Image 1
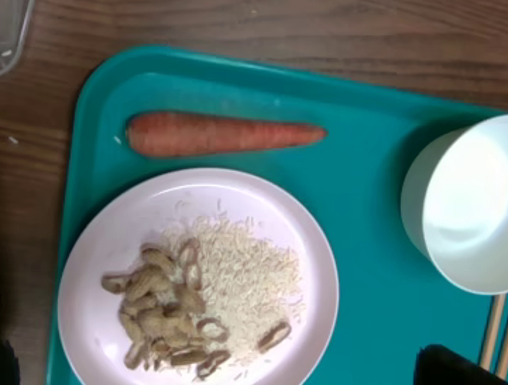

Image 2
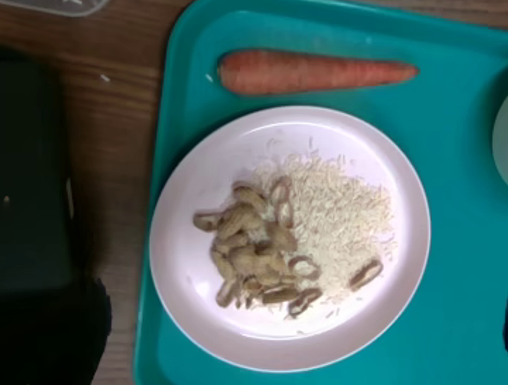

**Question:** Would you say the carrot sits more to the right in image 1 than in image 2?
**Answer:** no

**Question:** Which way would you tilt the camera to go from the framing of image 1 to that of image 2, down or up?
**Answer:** down

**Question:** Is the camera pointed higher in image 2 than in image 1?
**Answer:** no

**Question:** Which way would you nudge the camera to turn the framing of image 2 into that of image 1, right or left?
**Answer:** right

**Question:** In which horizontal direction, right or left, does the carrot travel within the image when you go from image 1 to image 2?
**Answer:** right

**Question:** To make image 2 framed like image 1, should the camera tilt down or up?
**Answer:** up

